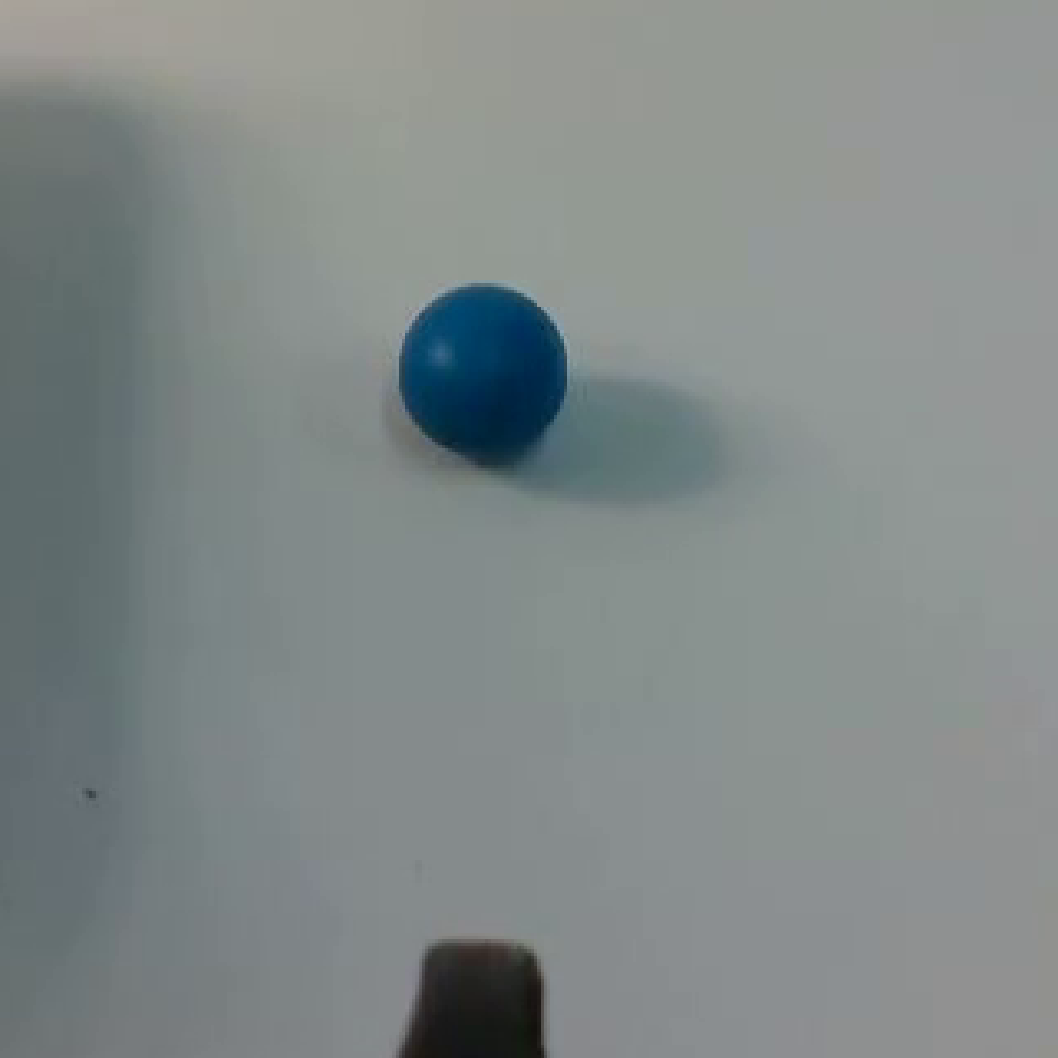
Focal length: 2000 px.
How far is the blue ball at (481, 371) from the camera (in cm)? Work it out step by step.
Physical size ≈ 4.2 cm
Edge pixels: (445, 445), (520, 295)
Size in pixels = √((520 - 445)² + (445 - 295)²) = 168 px
Depth = focal length × physical size / size in pixels = 2000 × 4.2 / 168 = 50.0 cm
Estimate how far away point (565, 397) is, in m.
0.54
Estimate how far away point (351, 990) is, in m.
0.43
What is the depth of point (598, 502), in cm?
51.8
